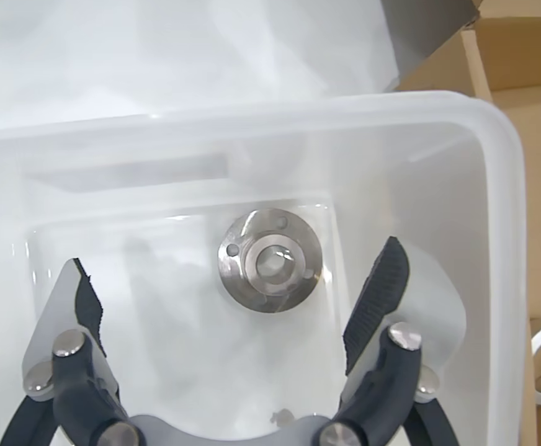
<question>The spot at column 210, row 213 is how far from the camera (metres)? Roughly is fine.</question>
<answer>0.17 metres.</answer>
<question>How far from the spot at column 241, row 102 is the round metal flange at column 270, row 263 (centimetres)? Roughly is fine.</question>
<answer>10 centimetres.</answer>
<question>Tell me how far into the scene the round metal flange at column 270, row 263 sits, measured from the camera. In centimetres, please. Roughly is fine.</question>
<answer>17 centimetres.</answer>
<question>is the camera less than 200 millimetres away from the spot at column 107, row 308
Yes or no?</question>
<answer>Yes.</answer>
